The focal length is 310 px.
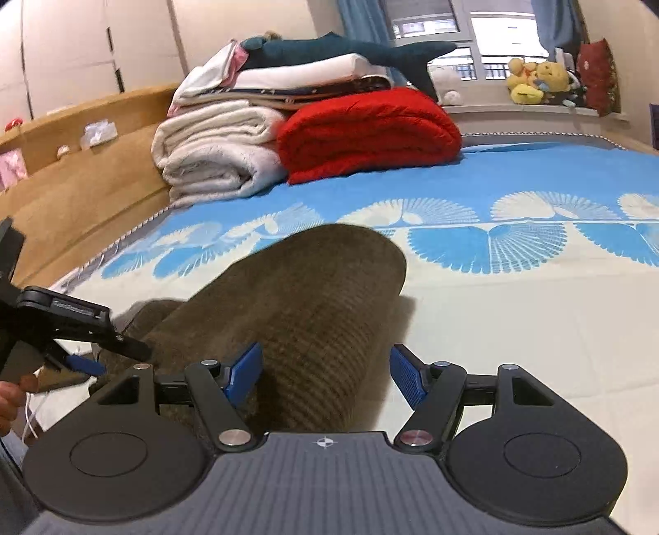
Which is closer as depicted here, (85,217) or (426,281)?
(426,281)

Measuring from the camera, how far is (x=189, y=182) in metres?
1.113

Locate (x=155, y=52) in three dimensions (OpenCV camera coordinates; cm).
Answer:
(-93.1, -121.4, 113.9)

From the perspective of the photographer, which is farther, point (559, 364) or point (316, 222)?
point (316, 222)

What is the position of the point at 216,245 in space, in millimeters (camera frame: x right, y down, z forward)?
(-253, -73, 670)

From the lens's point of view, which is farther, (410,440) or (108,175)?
(108,175)

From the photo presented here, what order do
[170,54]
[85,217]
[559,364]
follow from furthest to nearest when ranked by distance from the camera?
[170,54]
[85,217]
[559,364]

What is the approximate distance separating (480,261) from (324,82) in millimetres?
827

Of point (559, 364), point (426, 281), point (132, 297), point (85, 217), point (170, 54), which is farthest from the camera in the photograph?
point (170, 54)

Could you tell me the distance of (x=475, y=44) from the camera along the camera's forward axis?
1.499 metres

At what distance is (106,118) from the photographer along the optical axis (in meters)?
0.897

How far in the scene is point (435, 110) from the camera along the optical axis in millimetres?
785

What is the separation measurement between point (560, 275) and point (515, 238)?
0.377 feet

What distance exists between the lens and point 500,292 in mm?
313

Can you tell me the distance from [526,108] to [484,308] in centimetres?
126.2

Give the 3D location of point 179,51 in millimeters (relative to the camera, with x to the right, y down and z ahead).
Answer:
(-859, -1318, 1284)

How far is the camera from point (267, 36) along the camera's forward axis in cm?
105.5

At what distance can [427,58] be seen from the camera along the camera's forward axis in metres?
0.797

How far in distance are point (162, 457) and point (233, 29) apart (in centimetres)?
181.6

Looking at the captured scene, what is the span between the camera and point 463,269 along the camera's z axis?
369mm

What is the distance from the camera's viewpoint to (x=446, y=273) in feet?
1.222

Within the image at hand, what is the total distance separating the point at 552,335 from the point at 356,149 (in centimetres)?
79.6

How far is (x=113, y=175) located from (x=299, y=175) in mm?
765
